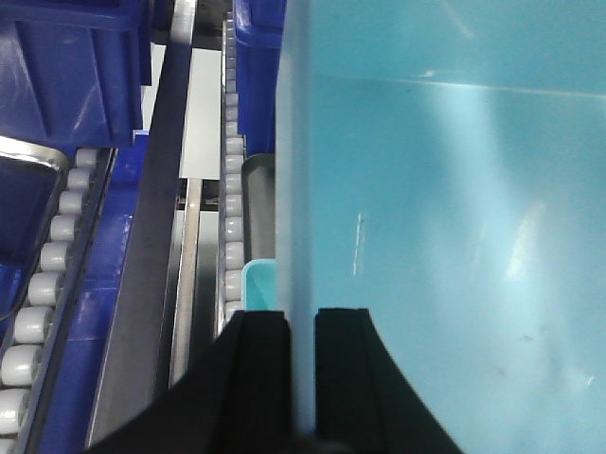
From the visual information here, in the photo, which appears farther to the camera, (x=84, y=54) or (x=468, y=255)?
(x=84, y=54)

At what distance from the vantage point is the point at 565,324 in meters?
0.22

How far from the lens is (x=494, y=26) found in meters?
0.23

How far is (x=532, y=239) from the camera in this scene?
223 mm

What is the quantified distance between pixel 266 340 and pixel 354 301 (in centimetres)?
12.4

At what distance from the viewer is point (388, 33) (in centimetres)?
23.3

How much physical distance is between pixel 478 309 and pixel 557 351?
0.04 meters

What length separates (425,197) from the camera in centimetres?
23.0

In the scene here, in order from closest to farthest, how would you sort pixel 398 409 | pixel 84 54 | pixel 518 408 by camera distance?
pixel 398 409
pixel 518 408
pixel 84 54

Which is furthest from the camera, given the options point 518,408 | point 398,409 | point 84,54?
point 84,54

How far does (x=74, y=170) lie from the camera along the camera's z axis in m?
0.55

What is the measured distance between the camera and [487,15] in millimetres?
227

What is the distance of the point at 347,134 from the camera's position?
9.74 inches

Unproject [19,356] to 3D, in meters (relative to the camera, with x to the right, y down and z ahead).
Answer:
(-0.223, 0.123, 0.387)

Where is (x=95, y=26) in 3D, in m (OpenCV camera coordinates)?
(-0.177, -0.162, 0.426)

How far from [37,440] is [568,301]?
36.8cm

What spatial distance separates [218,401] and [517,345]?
18.1cm

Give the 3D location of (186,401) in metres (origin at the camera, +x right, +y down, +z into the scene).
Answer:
(-0.017, 0.033, 0.078)

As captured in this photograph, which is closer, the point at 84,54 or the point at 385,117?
the point at 385,117

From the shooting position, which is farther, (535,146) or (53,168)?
(53,168)

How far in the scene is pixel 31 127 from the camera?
0.53 metres

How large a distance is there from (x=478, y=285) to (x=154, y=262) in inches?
11.87

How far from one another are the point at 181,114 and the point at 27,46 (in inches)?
6.92
